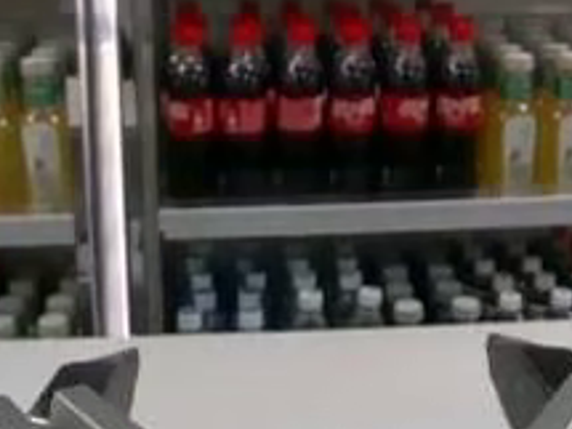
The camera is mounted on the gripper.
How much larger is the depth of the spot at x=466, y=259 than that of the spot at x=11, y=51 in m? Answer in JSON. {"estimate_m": 0.22}
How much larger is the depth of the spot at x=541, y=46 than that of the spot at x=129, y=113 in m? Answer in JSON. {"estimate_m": 0.17}
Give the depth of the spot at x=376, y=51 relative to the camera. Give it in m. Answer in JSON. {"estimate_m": 1.16}
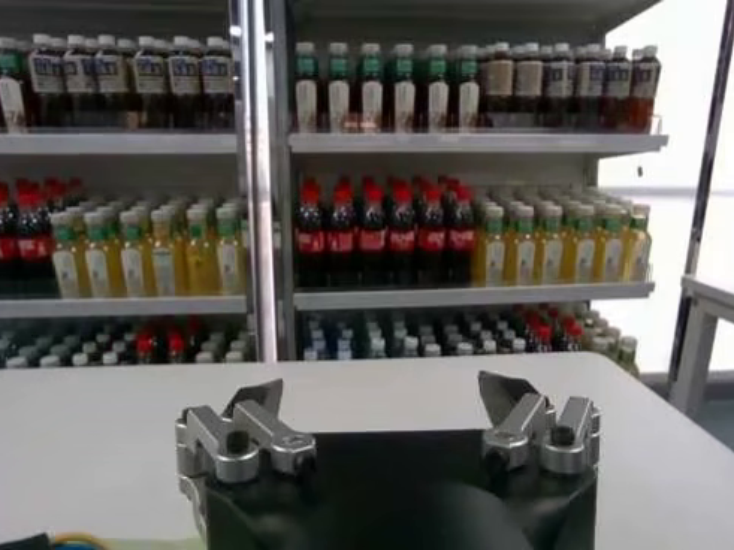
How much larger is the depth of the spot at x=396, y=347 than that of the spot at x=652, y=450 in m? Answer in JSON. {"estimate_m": 0.78}
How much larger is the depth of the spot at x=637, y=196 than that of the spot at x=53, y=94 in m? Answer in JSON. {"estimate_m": 0.63}
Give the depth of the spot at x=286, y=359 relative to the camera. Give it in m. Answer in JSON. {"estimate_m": 1.09}
